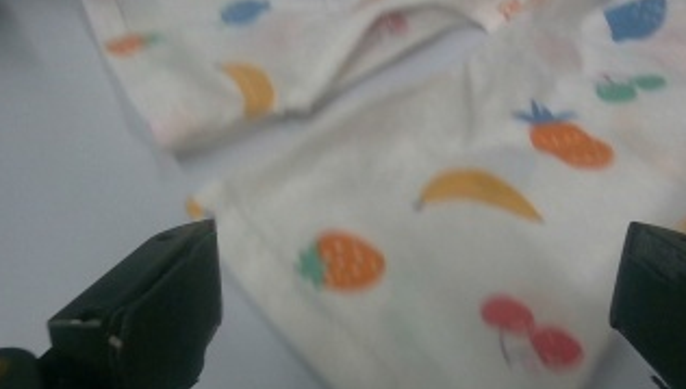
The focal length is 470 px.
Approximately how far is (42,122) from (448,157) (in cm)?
18.1

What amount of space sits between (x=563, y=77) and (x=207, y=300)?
196 millimetres

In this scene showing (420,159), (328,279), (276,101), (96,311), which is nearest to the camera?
(96,311)

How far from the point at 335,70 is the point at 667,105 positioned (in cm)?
15.2

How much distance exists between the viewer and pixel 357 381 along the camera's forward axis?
14.2cm

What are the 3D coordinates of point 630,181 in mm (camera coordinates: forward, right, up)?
(181, 114, 5)

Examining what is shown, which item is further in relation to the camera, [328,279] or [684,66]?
[684,66]

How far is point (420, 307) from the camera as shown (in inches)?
6.10

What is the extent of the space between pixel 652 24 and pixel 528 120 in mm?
101

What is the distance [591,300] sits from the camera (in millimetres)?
152

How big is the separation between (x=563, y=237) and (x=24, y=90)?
0.250 metres

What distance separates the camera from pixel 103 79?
0.235 m

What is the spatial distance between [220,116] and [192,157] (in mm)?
21

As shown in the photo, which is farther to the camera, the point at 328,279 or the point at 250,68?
the point at 250,68

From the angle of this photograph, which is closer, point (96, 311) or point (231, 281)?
point (96, 311)

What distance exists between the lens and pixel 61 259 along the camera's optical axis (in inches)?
6.92

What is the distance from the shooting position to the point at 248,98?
21.4 cm

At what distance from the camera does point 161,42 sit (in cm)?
24.9

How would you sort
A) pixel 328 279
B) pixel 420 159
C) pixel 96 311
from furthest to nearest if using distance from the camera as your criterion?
pixel 420 159, pixel 328 279, pixel 96 311

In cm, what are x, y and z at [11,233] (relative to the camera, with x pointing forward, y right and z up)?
(18.4, -12.6, -1.5)

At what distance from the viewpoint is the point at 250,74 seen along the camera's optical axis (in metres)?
0.228

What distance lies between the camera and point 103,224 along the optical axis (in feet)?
0.603

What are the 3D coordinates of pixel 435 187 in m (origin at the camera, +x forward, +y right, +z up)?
(0.184, 0.037, 0.002)
